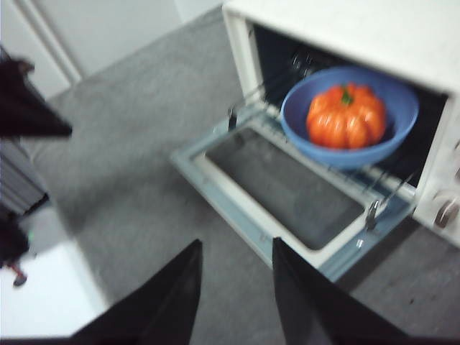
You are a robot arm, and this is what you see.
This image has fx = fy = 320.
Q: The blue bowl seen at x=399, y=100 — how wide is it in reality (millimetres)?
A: roughly 135 mm
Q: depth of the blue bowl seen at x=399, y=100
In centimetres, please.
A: Maybe 32.6 cm.
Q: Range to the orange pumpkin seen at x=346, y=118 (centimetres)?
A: 32.5 cm from the camera.
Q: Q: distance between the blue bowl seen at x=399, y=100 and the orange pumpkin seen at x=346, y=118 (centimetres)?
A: ~5.7 cm
